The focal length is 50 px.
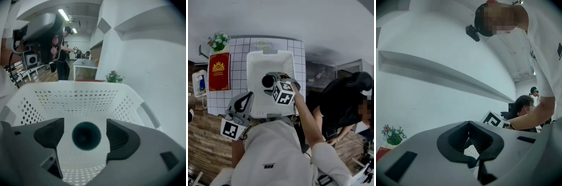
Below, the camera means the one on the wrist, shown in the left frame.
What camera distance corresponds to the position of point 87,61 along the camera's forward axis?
162.8 centimetres

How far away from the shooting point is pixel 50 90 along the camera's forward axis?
0.128 metres

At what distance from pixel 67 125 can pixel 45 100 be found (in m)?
0.158

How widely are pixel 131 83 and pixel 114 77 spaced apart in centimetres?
25.5

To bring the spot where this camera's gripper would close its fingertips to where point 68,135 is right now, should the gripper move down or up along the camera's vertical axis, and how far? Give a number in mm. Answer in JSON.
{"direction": "down", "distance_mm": 134}

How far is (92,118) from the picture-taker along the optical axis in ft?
0.905

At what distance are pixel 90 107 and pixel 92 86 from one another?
9.9cm

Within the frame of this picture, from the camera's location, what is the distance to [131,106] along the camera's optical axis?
16.7cm

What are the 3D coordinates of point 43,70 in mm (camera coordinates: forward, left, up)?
(2337, 2886, 1362)

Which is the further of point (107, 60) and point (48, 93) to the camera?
point (107, 60)

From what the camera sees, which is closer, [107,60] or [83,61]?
[107,60]

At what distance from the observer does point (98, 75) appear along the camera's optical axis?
3.632 ft

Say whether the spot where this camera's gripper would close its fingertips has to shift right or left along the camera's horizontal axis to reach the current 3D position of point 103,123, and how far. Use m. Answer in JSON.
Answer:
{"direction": "right", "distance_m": 0.078}

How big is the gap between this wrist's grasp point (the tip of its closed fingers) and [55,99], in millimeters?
113

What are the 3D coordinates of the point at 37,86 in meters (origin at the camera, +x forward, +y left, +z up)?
(0.108, 0.155, 0.018)

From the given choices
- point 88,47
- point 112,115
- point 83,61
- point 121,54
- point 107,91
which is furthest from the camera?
point 88,47

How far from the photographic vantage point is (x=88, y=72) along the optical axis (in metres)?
2.734

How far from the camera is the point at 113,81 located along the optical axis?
439 mm

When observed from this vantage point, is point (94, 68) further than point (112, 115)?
Yes

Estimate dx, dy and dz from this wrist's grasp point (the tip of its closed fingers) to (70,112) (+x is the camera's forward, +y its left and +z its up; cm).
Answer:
(10.9, 7.2, -3.2)

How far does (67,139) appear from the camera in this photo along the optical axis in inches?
6.99

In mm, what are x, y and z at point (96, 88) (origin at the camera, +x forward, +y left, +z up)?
(167, -12, 13)

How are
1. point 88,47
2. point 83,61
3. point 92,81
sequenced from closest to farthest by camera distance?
point 92,81 → point 83,61 → point 88,47

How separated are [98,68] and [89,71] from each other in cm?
187.0

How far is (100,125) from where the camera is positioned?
258mm

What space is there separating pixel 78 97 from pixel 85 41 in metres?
5.686

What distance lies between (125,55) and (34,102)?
3.107 ft
